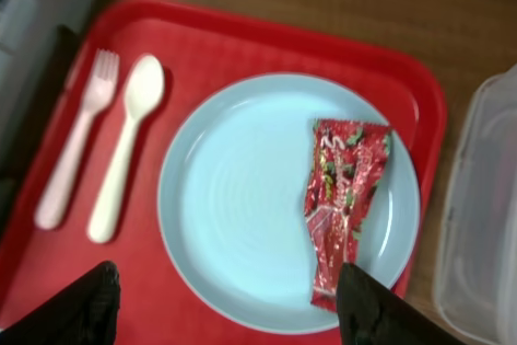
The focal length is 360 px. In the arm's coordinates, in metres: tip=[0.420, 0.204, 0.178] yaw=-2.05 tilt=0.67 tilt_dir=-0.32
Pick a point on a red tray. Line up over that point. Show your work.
Red tray: at (214, 48)
Spot straight below the gripper: (256, 249)
Gap right in the picture ≈ -0.035 m
Gap up in the picture ≈ 0.168 m
Picture right, in the arm's axes = (cos(yaw), sin(yaw)) = (cos(-2.05), sin(-2.05)) = (-0.461, -0.887)
Picture up, in the arm's axes = (-sin(yaw), cos(yaw)) = (0.887, -0.461)
Move = gap right × picture right + gap up × picture up = -0.035 × (-0.461, -0.887) + 0.168 × (0.887, -0.461) = (0.165, -0.046) m
Goal = tip + move = (0.420, 0.204) + (0.165, -0.046) = (0.585, 0.158) m
Length of the move = √(0.165² + (-0.046)²) = 0.171 m
Lined up before the move (within 0.02 m)? 0.171 ≥ 0.02, so no
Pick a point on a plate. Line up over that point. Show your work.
Plate: at (236, 165)
Spot straight below the gripper: (256, 249)
Gap right in the picture ≈ -0.015 m
Gap up in the picture ≈ 0.063 m
Picture right, in the arm's axes = (cos(yaw), sin(yaw)) = (cos(-2.05), sin(-2.05)) = (-0.461, -0.887)
Picture up, in the arm's axes = (-sin(yaw), cos(yaw)) = (0.887, -0.461)
Move = gap right × picture right + gap up × picture up = -0.015 × (-0.461, -0.887) + 0.063 × (0.887, -0.461) = (0.063, -0.016) m
Goal = tip + move = (0.420, 0.204) + (0.063, -0.016) = (0.483, 0.188) m
Length of the move = √(0.063² + (-0.016)²) = 0.065 m
Lined up before the move (within 0.02 m)? 0.065 ≥ 0.02, so no
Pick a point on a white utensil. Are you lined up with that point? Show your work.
White utensil: at (147, 78)
Spot straight below the gripper: (256, 249)
Gap right in the picture ≈ -0.093 m
Gap up in the picture ≈ 0.139 m
Picture right, in the arm's axes = (cos(yaw), sin(yaw)) = (cos(-2.05), sin(-2.05)) = (-0.461, -0.887)
Picture up, in the arm's axes = (-sin(yaw), cos(yaw)) = (0.887, -0.461)
Move = gap right × picture right + gap up × picture up = -0.093 × (-0.461, -0.887) + 0.139 × (0.887, -0.461) = (0.166, 0.018) m
Goal = tip + move = (0.420, 0.204) + (0.166, 0.018) = (0.586, 0.222) m
Length of the move = √(0.166² + 0.018²) = 0.167 m
Lined up (within 0.02 m)? 0.167 ≥ 0.02, so no
